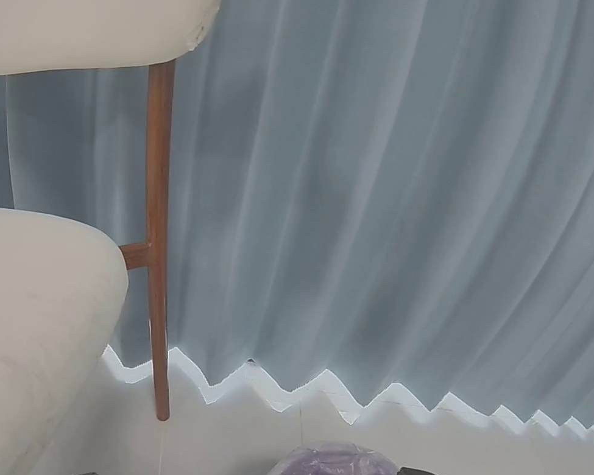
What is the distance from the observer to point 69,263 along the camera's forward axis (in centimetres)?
22.1

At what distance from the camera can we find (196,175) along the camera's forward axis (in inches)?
22.43

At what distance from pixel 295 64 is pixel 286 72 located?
0.025m

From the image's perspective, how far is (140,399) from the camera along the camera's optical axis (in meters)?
0.570

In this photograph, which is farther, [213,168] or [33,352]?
[213,168]

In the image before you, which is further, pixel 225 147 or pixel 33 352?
pixel 225 147

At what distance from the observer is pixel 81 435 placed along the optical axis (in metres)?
0.440

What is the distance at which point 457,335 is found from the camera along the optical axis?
0.705m

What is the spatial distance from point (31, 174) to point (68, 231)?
282mm

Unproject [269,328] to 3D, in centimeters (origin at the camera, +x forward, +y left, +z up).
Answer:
(68.8, 5.9, -20.3)

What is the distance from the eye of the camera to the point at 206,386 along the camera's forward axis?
0.666 m

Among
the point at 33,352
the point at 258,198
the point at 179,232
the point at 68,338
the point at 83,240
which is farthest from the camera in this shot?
the point at 179,232

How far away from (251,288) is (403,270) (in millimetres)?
308

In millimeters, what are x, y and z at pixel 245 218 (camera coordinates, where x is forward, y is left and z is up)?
(505, 80, 31)

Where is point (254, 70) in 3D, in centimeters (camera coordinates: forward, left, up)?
(43.9, 5.2, 24.0)

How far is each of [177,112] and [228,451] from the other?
0.639 metres

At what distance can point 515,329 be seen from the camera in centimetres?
72.3

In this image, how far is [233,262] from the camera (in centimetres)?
52.9

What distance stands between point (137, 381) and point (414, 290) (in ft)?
2.109

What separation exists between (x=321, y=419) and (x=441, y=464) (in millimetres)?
332

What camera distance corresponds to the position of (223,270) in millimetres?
547

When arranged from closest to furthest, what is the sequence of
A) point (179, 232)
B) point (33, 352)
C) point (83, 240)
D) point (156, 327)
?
point (33, 352), point (83, 240), point (156, 327), point (179, 232)

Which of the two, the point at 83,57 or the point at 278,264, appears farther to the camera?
the point at 278,264
